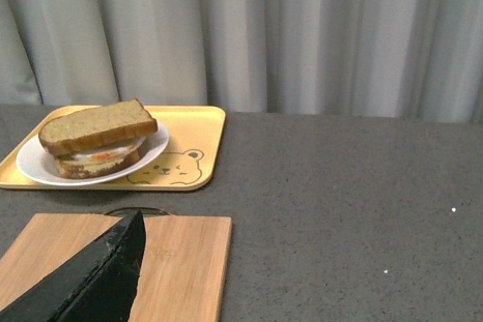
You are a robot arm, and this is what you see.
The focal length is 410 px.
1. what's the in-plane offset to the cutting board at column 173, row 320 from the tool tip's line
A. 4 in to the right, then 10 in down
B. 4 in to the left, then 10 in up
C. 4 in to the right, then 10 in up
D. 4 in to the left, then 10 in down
D
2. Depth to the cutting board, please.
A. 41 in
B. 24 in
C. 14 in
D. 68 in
C
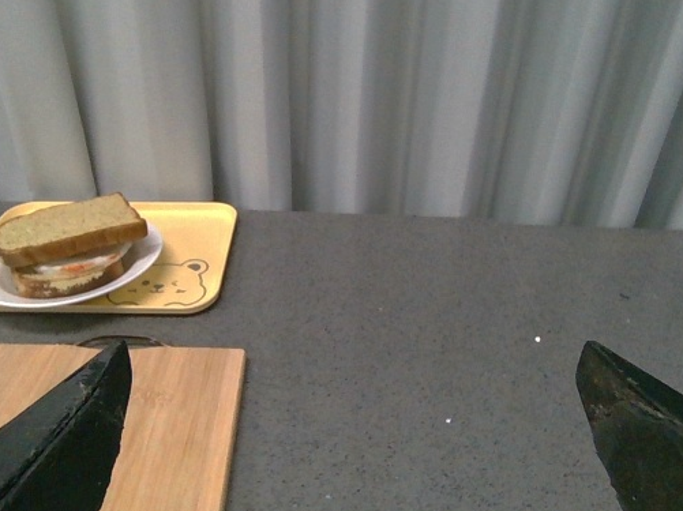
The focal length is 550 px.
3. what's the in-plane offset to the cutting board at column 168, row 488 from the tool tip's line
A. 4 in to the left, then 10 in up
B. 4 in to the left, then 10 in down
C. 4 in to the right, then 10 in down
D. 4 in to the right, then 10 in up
B
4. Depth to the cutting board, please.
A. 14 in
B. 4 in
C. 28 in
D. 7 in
A
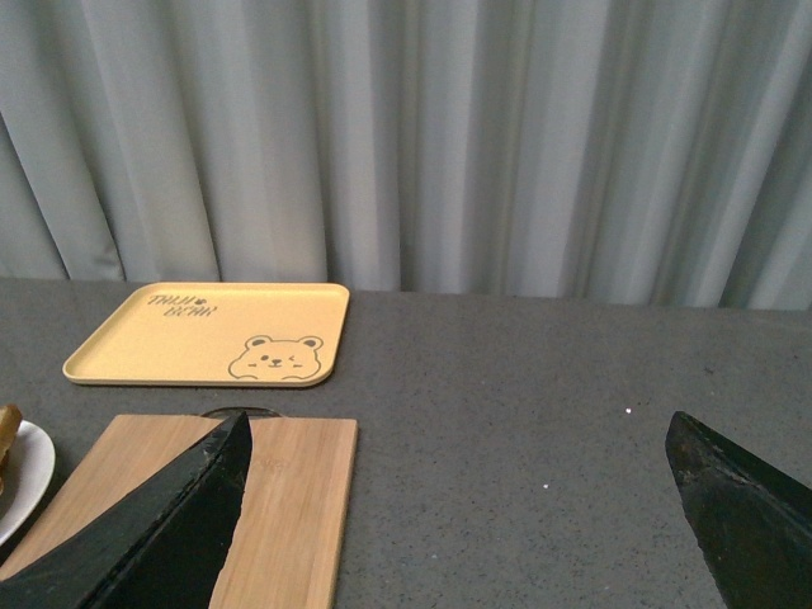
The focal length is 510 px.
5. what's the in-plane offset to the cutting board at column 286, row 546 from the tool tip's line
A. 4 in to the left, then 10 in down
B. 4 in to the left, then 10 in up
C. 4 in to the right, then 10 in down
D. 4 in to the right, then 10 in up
A
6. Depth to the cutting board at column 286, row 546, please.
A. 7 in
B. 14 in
B
